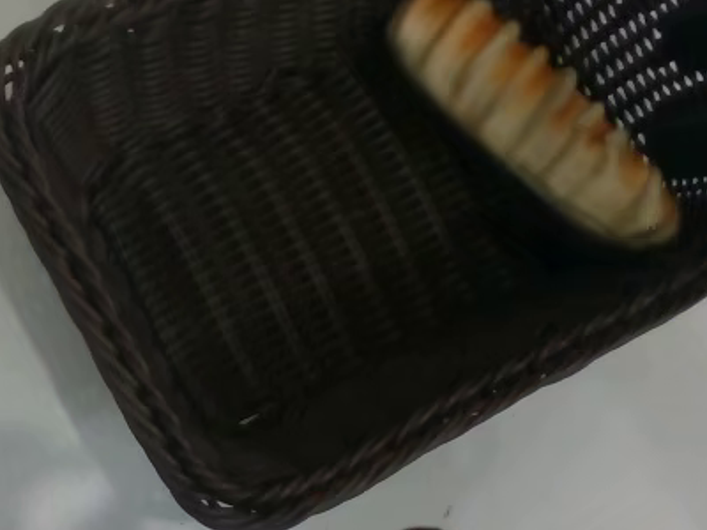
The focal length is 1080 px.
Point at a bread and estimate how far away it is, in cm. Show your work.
Position in the image: (495, 83)
Edge pixels: (409, 2), (672, 236)
Apparent span = √((672 - 409)² + (236 - 2)²) = 352 px
Actual span ≈ 14.7 cm
Depth = focal length · actual span / apparent span = 1080 · 14.7 / 352 = 45.1 cm
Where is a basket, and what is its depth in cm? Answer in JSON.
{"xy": [306, 295], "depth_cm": 47.7}
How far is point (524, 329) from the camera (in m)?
0.429
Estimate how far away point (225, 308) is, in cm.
47.0
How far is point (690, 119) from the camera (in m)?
0.456
